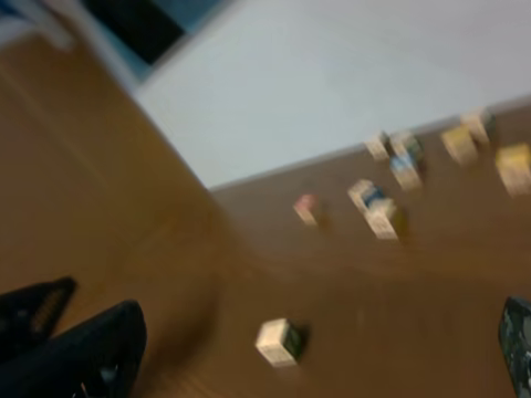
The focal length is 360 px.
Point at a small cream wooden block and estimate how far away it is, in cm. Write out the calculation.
Location: (513, 158)
Opposite edges: (512, 146), (520, 193)
Span in pixels = sqrt((520 - 512)**2 + (193 - 146)**2) = 48 px
True span ~ 5.2 cm
Depth = focal length * true span / span in pixels = 360 * 5.2 / 48 = 39.0 cm
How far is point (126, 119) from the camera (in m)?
0.97
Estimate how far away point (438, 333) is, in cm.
29.4
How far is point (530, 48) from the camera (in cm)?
48.8
